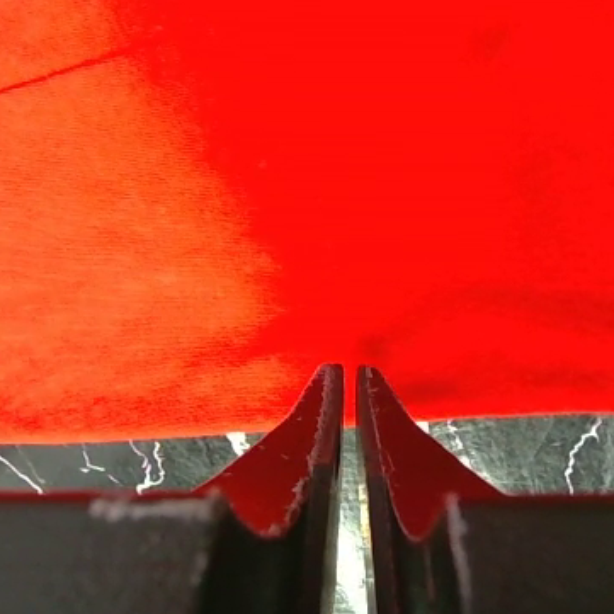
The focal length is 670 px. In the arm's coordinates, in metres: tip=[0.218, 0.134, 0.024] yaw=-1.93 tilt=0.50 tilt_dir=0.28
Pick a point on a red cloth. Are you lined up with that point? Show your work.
Red cloth: pixel (157, 148)
Spot straight below the gripper: (365, 351)
Offset right in the picture ≈ -0.049 m
Offset up in the picture ≈ 0.047 m
Picture right, in the arm's axes = (cos(yaw), sin(yaw)) = (cos(-1.93), sin(-1.93)) = (-0.352, -0.936)
Picture up, in the arm's axes = (-sin(yaw), cos(yaw)) = (0.936, -0.352)
Move = offset right × picture right + offset up × picture up = -0.049 × (-0.352, -0.936) + 0.047 × (0.936, -0.352) = (0.061, 0.029) m
Target = tip + move = (0.218, 0.134) + (0.061, 0.029) = (0.279, 0.163) m
Distance to move = √(0.061² + 0.029²) = 0.068 m
Lined up (within 0.02 m)? 0.068 ≥ 0.02, so no
